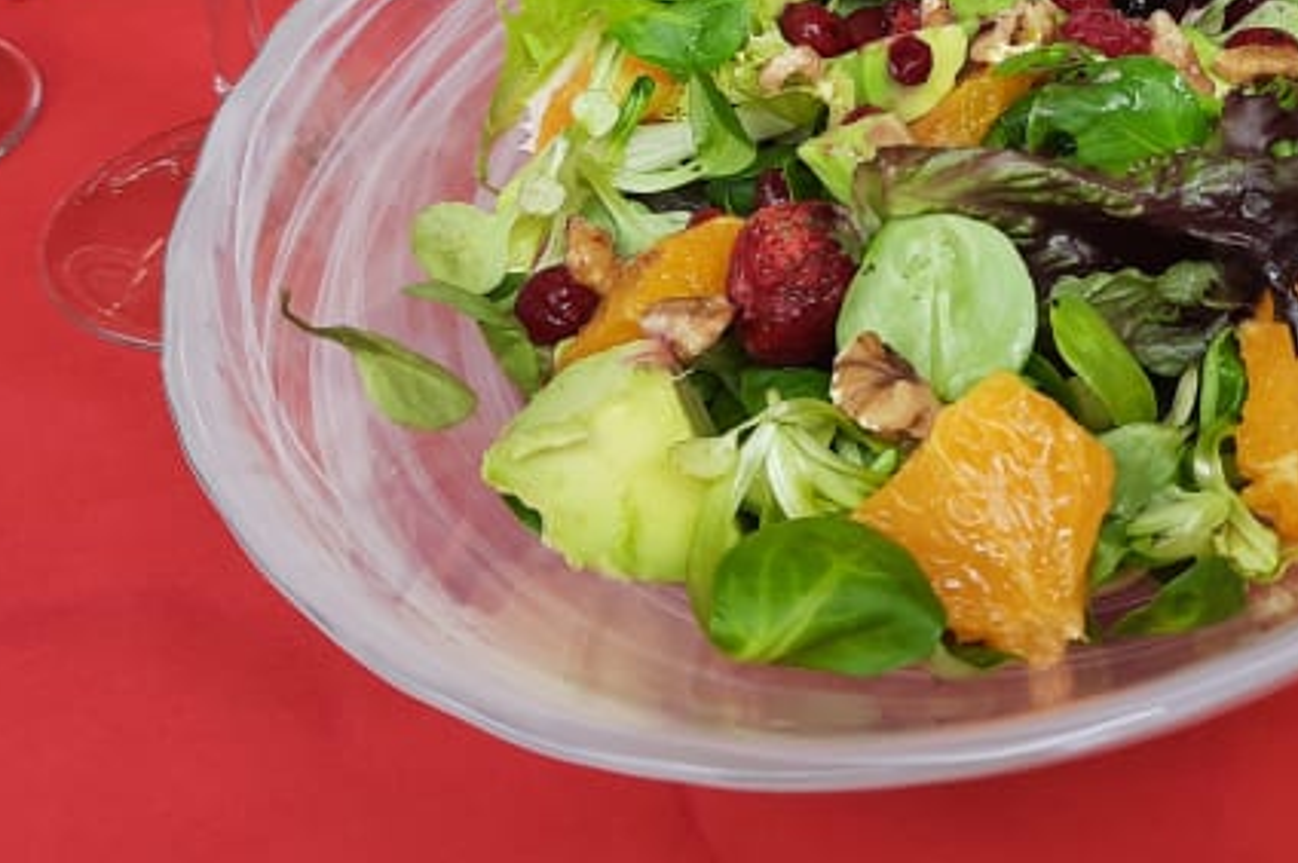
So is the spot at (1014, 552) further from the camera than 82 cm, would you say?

no

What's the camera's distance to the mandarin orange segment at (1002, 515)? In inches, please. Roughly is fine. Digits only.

15

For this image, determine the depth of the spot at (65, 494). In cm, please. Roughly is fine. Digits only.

47

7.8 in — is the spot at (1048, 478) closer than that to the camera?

no

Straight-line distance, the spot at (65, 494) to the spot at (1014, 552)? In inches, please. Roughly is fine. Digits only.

8

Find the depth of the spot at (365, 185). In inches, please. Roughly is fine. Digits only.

19

